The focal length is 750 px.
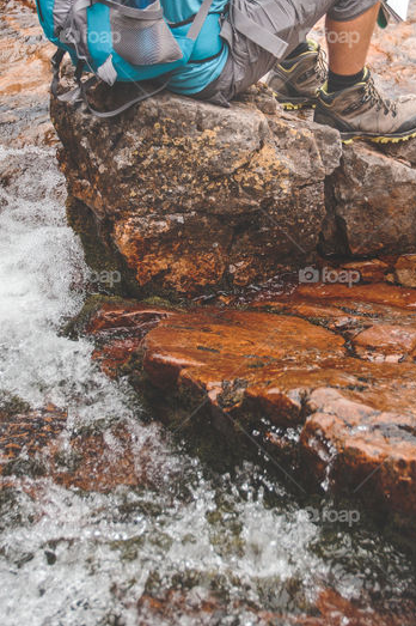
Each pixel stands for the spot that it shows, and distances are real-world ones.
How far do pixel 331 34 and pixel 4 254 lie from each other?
196 centimetres

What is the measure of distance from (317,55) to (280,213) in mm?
1106

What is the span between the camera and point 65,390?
3094 millimetres

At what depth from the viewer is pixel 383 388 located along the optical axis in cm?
262

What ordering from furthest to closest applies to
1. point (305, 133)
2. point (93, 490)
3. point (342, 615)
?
point (305, 133) > point (93, 490) > point (342, 615)

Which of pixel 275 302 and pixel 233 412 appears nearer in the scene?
pixel 233 412

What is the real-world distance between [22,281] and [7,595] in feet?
5.18

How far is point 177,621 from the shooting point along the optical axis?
7.73 feet

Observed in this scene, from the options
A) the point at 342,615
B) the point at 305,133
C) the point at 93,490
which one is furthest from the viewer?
the point at 305,133

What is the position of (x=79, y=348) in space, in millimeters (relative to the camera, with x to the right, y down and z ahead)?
(-538, 132, 3268)

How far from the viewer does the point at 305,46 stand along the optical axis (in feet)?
12.6

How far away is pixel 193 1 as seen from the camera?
2.90 m

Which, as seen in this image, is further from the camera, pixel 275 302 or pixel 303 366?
pixel 275 302

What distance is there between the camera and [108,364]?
3152 mm

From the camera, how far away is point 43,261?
3.77 metres

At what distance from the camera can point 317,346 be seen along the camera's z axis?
9.75 ft

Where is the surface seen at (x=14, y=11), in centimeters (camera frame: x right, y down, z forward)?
(-149, -234, 563)

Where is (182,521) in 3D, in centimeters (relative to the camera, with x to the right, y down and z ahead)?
(-8, 67, 263)

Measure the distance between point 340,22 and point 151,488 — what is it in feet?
7.39

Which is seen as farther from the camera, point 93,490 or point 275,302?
point 275,302

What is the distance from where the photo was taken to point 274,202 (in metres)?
3.28

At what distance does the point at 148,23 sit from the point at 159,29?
0.05 metres

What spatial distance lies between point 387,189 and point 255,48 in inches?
36.6
